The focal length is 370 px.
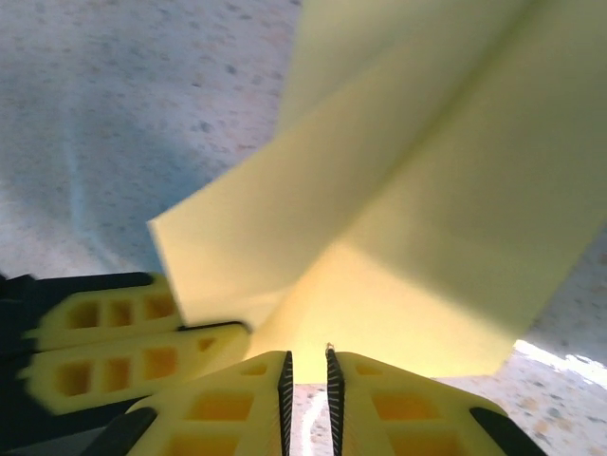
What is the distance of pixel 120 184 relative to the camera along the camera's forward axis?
0.198m

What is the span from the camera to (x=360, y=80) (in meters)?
0.099

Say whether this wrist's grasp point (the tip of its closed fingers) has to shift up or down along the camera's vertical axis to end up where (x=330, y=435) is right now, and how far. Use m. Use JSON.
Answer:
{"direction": "down", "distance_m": 0.050}

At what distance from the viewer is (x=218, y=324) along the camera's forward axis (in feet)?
0.418

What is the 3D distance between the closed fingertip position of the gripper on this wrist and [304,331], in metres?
0.053

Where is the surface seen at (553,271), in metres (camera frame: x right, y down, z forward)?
(0.061, 0.010, 0.091)

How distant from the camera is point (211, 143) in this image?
14.9 centimetres

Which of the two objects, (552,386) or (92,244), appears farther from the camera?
(92,244)

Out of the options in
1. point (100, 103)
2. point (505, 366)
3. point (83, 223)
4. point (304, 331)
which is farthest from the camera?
point (83, 223)

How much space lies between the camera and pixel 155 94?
0.528ft

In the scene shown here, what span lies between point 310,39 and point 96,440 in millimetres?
111

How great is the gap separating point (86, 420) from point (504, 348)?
4.54 inches

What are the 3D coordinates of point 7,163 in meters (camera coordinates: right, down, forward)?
(-0.233, -0.053, 0.287)

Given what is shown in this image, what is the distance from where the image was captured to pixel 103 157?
0.200 metres

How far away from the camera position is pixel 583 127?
8.0 cm

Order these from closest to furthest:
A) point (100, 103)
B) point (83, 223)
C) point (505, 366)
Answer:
point (505, 366), point (100, 103), point (83, 223)

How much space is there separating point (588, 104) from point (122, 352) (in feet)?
0.449

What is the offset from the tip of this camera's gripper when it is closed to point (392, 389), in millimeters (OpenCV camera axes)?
(15, -5, -23)

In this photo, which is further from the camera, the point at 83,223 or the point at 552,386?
the point at 83,223

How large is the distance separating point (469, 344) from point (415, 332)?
16mm

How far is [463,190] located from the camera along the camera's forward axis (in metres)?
0.098

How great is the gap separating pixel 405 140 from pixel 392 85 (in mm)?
15

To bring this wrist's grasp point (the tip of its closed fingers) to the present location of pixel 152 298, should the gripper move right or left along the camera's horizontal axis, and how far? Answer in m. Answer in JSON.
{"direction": "left", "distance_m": 0.055}

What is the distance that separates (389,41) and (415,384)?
0.278 ft

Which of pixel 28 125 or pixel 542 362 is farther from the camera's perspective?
pixel 28 125

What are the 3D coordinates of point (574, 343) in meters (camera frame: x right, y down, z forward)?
(0.068, 0.028, 0.092)

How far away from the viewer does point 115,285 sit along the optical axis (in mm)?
129
